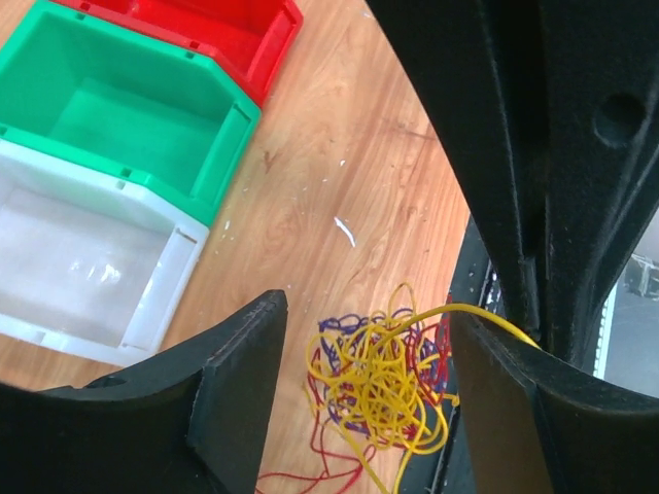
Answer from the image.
> I need the distance from the fingertips to the white bin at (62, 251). (in centimetres)
33.3
> Need the left-right offset of the organizer at (102, 97) wrt the fingertips. (in centimetres) Positive means right.
-25.3
> How far in the gripper's pointing direction does the organizer at (102, 97) lie beyond the fingertips? (in centimetres)
28.7
